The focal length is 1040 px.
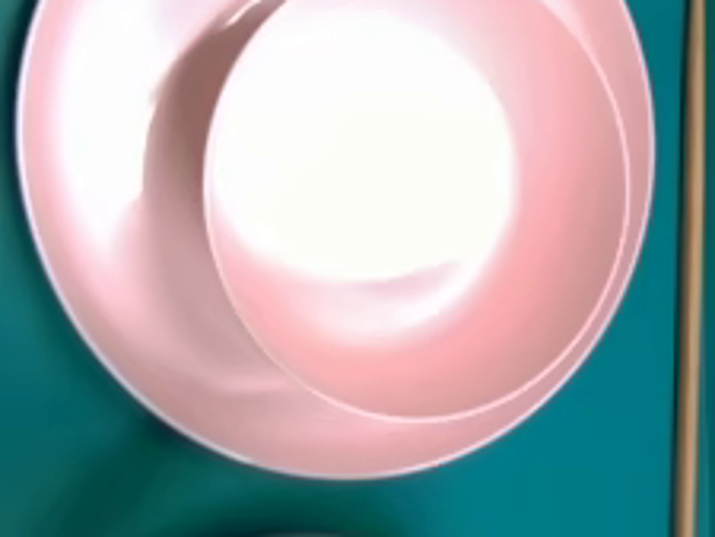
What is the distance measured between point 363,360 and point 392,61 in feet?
0.284

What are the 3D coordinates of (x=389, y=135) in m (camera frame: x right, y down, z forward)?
(0.011, -0.039, 0.310)

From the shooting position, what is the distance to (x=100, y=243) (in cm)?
28.0

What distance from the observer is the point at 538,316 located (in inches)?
11.84

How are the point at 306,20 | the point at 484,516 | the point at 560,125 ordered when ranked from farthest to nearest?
the point at 484,516, the point at 560,125, the point at 306,20

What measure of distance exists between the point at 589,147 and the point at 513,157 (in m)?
0.031

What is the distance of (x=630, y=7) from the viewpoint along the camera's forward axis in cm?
34.3

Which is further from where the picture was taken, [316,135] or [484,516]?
[484,516]

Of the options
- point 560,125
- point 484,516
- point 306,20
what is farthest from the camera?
point 484,516

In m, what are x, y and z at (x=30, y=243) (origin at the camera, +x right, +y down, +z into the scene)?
(-0.082, -0.006, 0.286)

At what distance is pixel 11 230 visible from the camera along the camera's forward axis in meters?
0.284

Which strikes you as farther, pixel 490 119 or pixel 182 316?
pixel 490 119

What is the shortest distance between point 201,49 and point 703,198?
18.0 centimetres

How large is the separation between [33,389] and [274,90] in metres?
0.102

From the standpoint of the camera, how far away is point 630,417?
0.357 meters

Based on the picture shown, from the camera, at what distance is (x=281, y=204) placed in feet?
0.981

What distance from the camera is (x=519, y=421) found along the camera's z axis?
0.313 m

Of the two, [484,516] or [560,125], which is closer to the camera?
[560,125]

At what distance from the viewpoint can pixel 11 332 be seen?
285 millimetres

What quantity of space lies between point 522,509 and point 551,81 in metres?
0.144

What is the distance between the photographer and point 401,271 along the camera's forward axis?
316mm

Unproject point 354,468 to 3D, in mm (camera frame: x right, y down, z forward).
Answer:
(0, 57, 298)

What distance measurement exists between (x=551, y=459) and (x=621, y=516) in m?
0.039
